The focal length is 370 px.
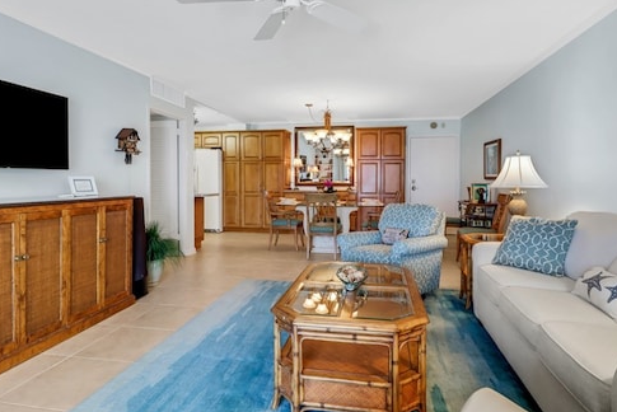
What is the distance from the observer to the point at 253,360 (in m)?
2.40

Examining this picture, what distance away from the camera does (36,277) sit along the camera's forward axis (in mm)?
2519

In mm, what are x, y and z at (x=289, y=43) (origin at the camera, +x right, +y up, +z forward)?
(-178, 1508, 3375)

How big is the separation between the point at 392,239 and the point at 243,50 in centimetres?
242

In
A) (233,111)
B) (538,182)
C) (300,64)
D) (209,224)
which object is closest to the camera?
(538,182)

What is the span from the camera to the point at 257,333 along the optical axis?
2.81 meters

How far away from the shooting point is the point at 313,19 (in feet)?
9.43

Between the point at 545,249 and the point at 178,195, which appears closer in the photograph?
the point at 545,249

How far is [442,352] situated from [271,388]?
1.19m

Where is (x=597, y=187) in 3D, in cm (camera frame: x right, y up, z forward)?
(227, 15, 290)

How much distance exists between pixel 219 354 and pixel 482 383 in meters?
1.63

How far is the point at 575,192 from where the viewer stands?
321cm

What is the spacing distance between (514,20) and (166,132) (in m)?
4.62

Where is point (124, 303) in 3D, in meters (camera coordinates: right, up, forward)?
(-1.71, -0.90, 3.41)

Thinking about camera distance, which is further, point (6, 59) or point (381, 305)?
point (6, 59)

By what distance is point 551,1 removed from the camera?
2558 mm

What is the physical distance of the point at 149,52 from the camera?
358cm

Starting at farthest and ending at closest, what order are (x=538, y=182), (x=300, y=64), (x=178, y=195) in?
1. (x=178, y=195)
2. (x=300, y=64)
3. (x=538, y=182)

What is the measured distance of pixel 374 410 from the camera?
67.0 inches

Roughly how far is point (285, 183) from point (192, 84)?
138 inches

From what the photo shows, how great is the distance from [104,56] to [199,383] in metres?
3.24

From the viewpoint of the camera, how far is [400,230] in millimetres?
3849

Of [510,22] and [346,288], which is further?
[510,22]
